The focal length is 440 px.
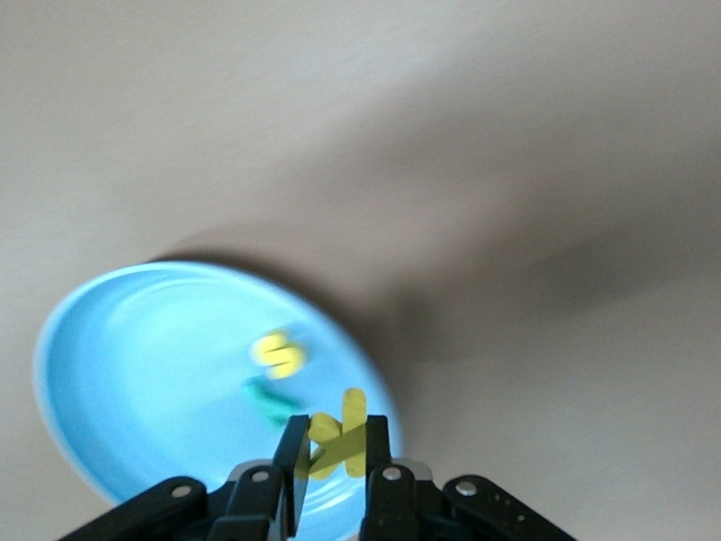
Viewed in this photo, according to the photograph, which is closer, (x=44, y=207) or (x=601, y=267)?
(x=601, y=267)

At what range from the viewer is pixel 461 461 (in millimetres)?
246

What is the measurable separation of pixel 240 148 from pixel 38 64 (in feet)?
0.319

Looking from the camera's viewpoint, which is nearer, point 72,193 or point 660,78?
point 660,78

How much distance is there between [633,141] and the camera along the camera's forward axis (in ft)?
0.566

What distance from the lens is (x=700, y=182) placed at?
0.574ft

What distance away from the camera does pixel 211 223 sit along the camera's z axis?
211 millimetres

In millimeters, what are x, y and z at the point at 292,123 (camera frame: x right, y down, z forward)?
(-31, -66, 188)

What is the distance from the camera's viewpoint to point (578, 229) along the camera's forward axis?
7.43 inches

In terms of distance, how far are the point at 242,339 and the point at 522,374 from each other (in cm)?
14.4

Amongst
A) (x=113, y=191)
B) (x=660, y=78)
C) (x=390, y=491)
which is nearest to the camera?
(x=390, y=491)

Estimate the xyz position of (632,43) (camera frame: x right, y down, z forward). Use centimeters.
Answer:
(10.0, -8.6, 16.0)

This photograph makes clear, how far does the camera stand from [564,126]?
6.85 inches

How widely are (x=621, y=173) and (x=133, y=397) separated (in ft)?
0.907

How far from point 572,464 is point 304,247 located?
0.187 metres

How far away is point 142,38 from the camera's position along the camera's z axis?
0.183m

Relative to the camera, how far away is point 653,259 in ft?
0.621

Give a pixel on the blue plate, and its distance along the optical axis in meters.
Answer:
[134, 371], 0.246 meters
